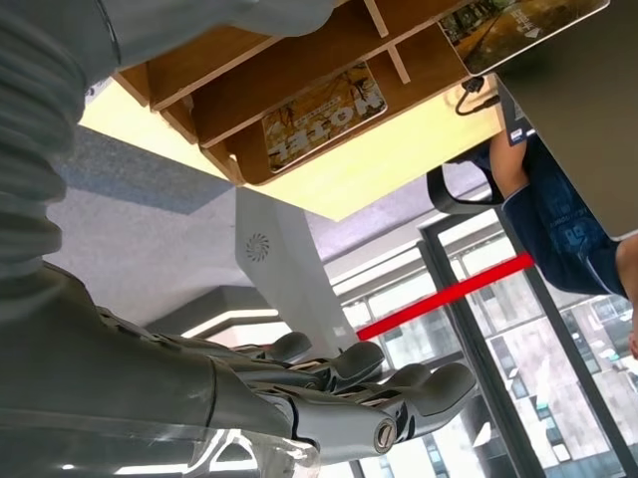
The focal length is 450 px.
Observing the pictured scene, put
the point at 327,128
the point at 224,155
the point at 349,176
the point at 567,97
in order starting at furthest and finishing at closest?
the point at 349,176 > the point at 567,97 > the point at 224,155 > the point at 327,128

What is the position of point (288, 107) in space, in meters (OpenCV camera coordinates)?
(-0.013, -0.061, 0.205)

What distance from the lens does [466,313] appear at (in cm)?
350.1

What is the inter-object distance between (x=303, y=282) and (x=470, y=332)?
2.417 metres

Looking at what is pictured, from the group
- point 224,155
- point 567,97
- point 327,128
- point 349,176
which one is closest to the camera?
point 327,128

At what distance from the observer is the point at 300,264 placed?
154.2cm

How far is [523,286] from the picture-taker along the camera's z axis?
3.425m

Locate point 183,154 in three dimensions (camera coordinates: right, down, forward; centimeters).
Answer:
(-12.7, -8.0, 43.3)

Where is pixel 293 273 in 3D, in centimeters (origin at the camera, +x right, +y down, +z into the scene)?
(-8.1, 11.4, 149.0)

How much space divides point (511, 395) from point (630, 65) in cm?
347.3

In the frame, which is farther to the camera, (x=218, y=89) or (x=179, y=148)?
(x=179, y=148)

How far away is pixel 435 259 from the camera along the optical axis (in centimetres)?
424.4

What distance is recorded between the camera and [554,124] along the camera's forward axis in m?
0.383

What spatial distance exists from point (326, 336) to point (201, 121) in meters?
1.243

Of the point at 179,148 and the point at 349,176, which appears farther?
the point at 349,176

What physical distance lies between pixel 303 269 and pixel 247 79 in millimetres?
1338

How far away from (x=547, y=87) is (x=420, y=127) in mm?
171

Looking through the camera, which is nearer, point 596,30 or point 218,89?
point 218,89

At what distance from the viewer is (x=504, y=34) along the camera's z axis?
169 millimetres

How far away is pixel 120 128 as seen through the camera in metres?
0.377

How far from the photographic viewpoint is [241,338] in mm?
3541

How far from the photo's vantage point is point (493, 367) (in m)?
3.379

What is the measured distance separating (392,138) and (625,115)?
266 millimetres
